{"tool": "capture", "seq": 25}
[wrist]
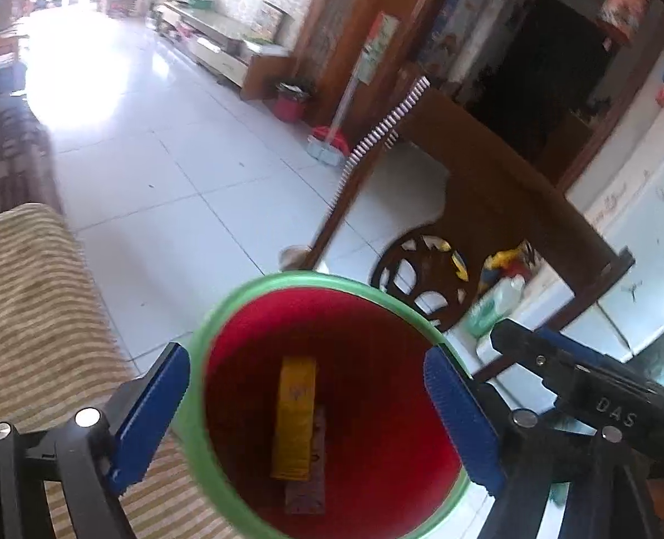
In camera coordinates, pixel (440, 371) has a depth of 106 millimetres.
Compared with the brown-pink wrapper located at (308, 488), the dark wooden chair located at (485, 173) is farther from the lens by 84 millimetres.
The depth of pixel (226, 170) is 1628 millimetres.
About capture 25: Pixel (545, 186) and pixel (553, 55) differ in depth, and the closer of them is pixel (545, 186).
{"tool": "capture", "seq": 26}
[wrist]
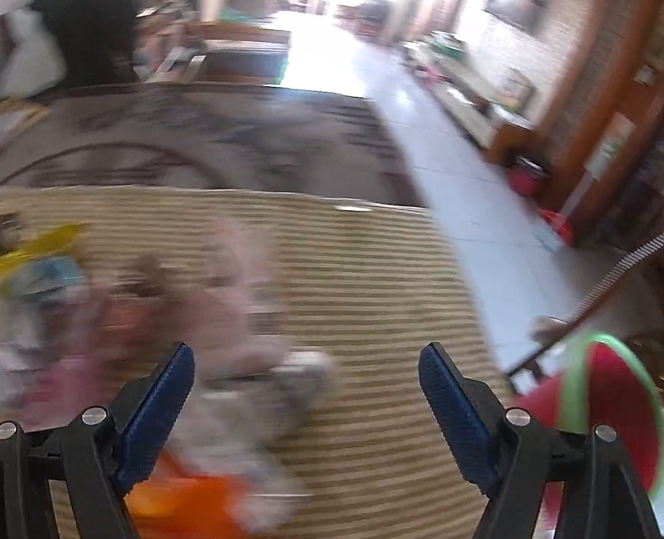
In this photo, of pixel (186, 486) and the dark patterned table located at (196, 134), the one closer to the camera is pixel (186, 486).
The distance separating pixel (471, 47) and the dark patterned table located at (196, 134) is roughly 3530 millimetres.
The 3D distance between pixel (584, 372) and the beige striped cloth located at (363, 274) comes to 258 millimetres.
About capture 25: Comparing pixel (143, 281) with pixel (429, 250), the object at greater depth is pixel (143, 281).
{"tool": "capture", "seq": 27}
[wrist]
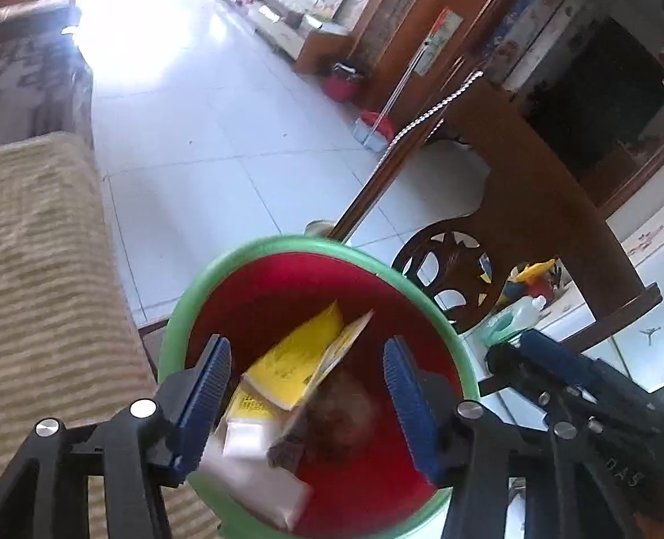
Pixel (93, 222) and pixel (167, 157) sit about 1205 millimetres from each other.
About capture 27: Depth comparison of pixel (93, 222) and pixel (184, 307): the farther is pixel (93, 222).
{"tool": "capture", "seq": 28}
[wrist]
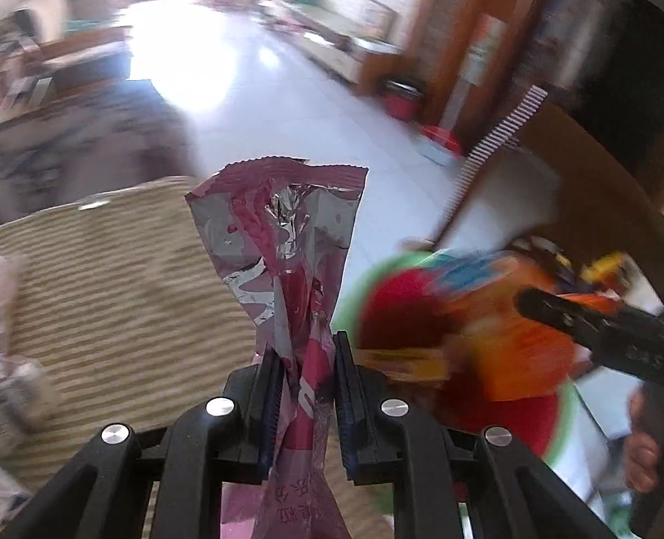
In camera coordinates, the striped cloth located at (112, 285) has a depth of 280 millimetres.
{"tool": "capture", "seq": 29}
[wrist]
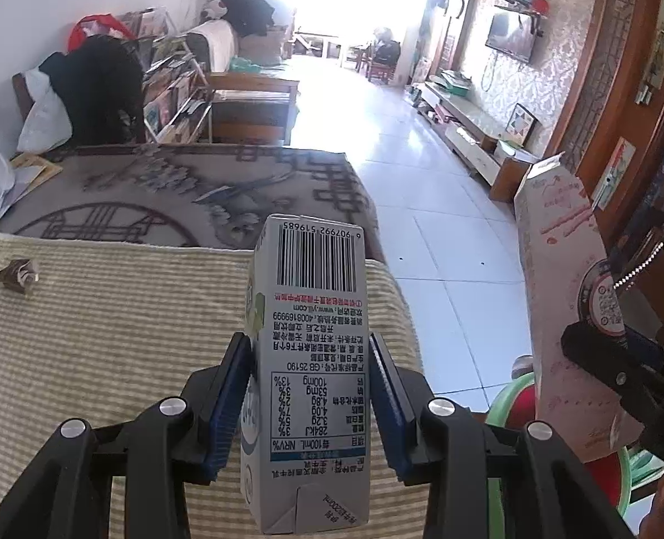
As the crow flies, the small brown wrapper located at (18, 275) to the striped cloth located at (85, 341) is 153 millimetres.
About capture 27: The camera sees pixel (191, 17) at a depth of 2174 millimetres.
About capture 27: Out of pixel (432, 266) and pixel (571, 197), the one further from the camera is pixel (432, 266).
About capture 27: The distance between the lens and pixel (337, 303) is 323 millimetres.
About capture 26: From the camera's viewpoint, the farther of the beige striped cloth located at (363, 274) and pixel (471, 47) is pixel (471, 47).
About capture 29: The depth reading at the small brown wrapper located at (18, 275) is 316 millimetres.
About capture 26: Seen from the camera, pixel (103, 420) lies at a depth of 63 millimetres.
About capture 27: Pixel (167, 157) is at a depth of 1273 millimetres.
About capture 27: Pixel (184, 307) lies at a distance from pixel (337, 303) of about 160 millimetres.
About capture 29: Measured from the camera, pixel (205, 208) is 527 millimetres away.
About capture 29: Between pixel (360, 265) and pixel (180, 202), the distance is 500 millimetres.
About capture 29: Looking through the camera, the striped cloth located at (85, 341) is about 317 millimetres away.
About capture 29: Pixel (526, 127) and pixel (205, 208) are 2782 millimetres apart.
